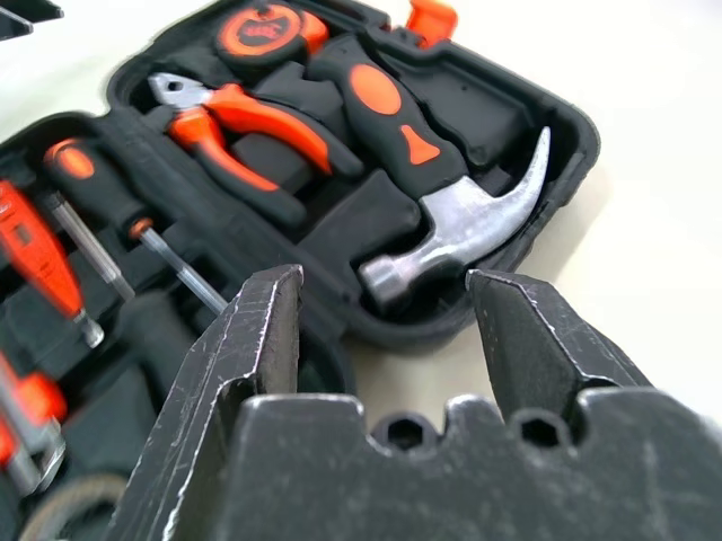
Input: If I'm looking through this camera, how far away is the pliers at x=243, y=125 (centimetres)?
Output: 20.6
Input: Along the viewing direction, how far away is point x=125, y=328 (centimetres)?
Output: 17.2
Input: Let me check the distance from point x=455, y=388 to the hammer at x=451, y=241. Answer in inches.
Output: 2.2
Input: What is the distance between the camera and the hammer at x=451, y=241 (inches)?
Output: 6.3
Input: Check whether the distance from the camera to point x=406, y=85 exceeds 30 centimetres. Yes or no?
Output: no
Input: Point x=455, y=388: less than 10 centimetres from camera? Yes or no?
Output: no
